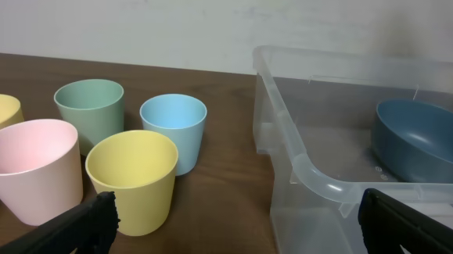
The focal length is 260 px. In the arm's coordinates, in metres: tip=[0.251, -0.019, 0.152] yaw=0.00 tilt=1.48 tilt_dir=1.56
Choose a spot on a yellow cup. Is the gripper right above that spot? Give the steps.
Yellow cup: at (131, 160)
Where the gripper would land: below the image
Error right in the image ~ -0.093 m
Error up in the image ~ 0.138 m
Image right, in the arm's axes = (cos(yaw), sin(yaw)) = (cos(0.00), sin(0.00)) = (1.000, 0.000)
Image up, in the arm's axes = (-sin(yaw), cos(yaw)) = (0.000, 1.000)
Move = error right * image right + error up * image up = -0.093 * (1.000, 0.000) + 0.138 * (0.000, 1.000) = (-0.093, 0.138) m
New position = tip + move = (0.251, -0.019) + (-0.093, 0.138) = (0.158, 0.119) m
Distance to move = sqrt((-0.093)**2 + 0.138**2) = 0.166 m
Lined up (within 0.02 m)? 0.166 >= 0.02, so no
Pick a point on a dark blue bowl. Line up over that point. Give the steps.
Dark blue bowl: at (425, 139)
Where the gripper would land: below the image
Error right in the image ~ 0.333 m
Error up in the image ~ 0.267 m
Image right, in the arm's axes = (cos(yaw), sin(yaw)) = (cos(0.00), sin(0.00)) = (1.000, 0.000)
Image up, in the arm's axes = (-sin(yaw), cos(yaw)) = (0.000, 1.000)
Move = error right * image right + error up * image up = 0.333 * (1.000, 0.000) + 0.267 * (0.000, 1.000) = (0.333, 0.267) m
New position = tip + move = (0.251, -0.019) + (0.333, 0.267) = (0.584, 0.248) m
Distance to move = sqrt(0.333**2 + 0.267**2) = 0.427 m
Lined up before the move (within 0.02 m)? 0.427 >= 0.02, so no
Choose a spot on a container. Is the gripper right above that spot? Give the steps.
Container: at (322, 89)
Where the gripper would land: below the image
Error right in the image ~ 0.154 m
Error up in the image ~ 0.305 m
Image right, in the arm's axes = (cos(yaw), sin(yaw)) = (cos(0.00), sin(0.00)) = (1.000, 0.000)
Image up, in the arm's axes = (-sin(yaw), cos(yaw)) = (0.000, 1.000)
Move = error right * image right + error up * image up = 0.154 * (1.000, 0.000) + 0.305 * (0.000, 1.000) = (0.154, 0.305) m
New position = tip + move = (0.251, -0.019) + (0.154, 0.305) = (0.405, 0.286) m
Distance to move = sqrt(0.154**2 + 0.305**2) = 0.342 m
Lined up (within 0.02 m)? 0.342 >= 0.02, so no
